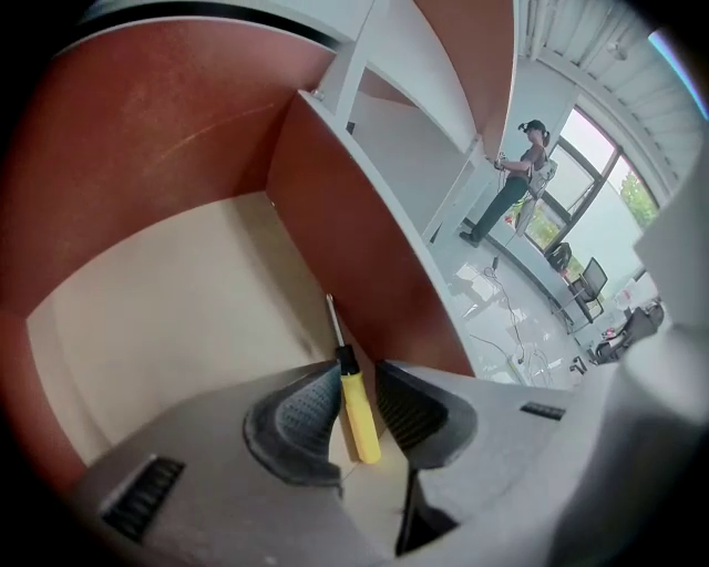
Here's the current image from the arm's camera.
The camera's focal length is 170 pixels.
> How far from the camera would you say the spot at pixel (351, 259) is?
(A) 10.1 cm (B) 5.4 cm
A
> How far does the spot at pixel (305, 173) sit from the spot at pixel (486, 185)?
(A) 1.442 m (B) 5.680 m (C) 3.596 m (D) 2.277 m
A
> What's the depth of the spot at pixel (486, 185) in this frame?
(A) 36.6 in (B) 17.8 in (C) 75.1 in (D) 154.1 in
A
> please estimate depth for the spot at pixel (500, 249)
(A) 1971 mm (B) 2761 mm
A
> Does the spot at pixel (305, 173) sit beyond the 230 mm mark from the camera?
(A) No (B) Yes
A
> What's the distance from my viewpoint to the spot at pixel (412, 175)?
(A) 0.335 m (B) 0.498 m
B
